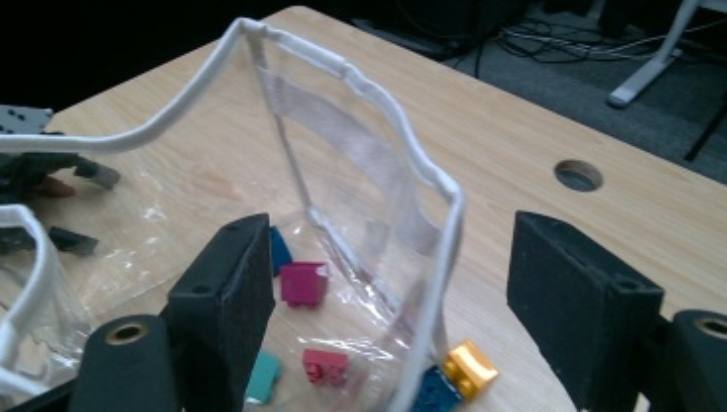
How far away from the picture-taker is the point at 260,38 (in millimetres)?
264

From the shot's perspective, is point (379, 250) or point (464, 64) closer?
point (379, 250)

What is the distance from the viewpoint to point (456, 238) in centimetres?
16.4

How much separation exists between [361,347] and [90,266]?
0.266 m

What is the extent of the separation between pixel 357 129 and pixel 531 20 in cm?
210.8

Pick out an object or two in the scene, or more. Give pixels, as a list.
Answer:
- clear plastic bag [351,173]

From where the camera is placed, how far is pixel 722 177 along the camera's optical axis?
1.360 m

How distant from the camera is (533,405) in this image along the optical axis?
1.009ft

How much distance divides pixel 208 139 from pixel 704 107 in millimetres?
1816

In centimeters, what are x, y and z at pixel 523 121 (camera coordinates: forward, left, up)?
(52.2, -19.3, 10.1)

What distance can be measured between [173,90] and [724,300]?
64.4 cm

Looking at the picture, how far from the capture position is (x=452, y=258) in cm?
16.1

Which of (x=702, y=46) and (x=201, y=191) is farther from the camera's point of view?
(x=702, y=46)

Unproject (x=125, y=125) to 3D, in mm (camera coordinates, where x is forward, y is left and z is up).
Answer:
(530, 297, 100)

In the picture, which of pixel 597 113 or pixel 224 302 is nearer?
pixel 224 302

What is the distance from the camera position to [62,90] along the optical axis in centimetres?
104.3

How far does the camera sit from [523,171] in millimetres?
466

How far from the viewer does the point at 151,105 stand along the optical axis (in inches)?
21.88
